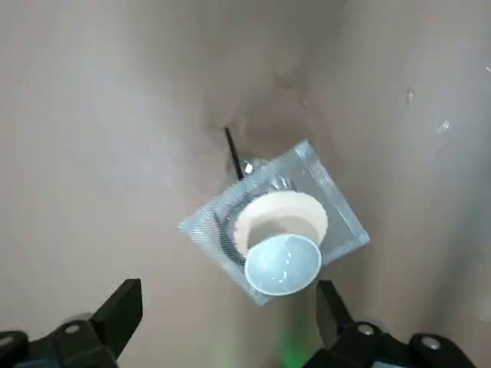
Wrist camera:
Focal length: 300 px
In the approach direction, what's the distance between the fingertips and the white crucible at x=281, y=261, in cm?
Approximately 9.3 cm.
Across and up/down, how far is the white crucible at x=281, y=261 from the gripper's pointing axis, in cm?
It's 3.6 cm right and 2.3 cm down in the gripper's frame.
